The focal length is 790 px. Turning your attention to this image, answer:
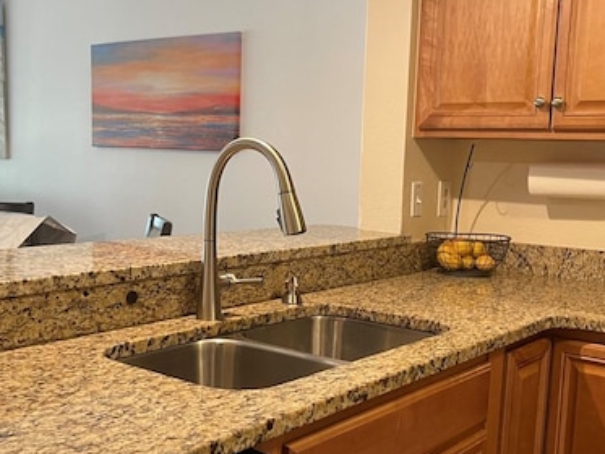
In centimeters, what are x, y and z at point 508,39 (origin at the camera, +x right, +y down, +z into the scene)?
(62, -56, 242)

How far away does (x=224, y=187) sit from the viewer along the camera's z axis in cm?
388

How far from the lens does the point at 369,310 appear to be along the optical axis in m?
2.02

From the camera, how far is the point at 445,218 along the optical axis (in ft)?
9.38

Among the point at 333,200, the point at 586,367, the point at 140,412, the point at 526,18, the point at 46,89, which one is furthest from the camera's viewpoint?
the point at 46,89

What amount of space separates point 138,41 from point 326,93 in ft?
4.14

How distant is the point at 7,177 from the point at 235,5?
222 centimetres

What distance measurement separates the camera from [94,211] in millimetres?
4558

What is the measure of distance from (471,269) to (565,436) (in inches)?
26.7

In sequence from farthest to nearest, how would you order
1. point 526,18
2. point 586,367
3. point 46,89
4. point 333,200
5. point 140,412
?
point 46,89 → point 333,200 → point 526,18 → point 586,367 → point 140,412

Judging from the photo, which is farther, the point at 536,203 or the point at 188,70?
the point at 188,70

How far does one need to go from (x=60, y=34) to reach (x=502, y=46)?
3.06 meters

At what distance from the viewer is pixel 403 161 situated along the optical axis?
2.62 m

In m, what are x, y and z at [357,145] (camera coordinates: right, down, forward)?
(0.24, -0.35, 3.43)

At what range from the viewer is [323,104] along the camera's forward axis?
3512mm

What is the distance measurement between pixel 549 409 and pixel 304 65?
2005 millimetres

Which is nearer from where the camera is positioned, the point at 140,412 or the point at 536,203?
the point at 140,412

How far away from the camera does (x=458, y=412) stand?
170 cm

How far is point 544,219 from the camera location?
2.70 meters

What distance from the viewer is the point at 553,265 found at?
2.67 meters

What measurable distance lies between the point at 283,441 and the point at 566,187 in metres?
1.59

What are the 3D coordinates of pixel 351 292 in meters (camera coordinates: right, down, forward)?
(0.14, 0.19, 2.27)

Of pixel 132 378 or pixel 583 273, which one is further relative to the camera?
pixel 583 273
